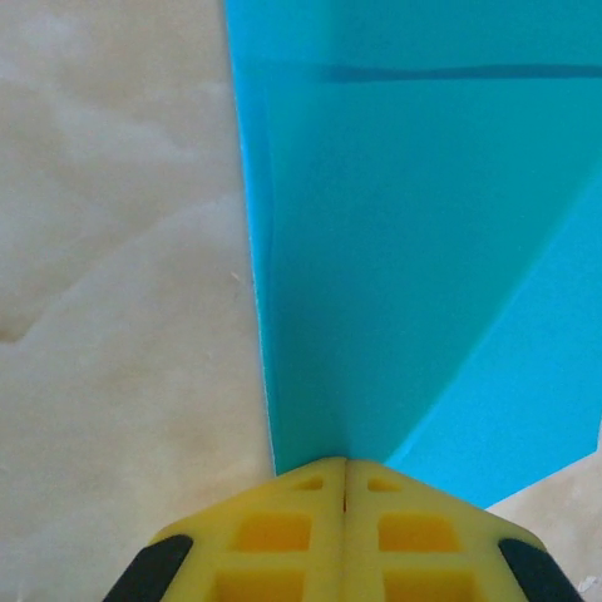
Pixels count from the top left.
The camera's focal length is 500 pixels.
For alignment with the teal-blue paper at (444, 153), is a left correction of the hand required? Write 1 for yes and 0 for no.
0
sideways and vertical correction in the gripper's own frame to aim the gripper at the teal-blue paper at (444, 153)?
0.7 inches to the right and 2.3 inches up
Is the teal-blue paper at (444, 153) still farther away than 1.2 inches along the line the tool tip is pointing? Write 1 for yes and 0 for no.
0
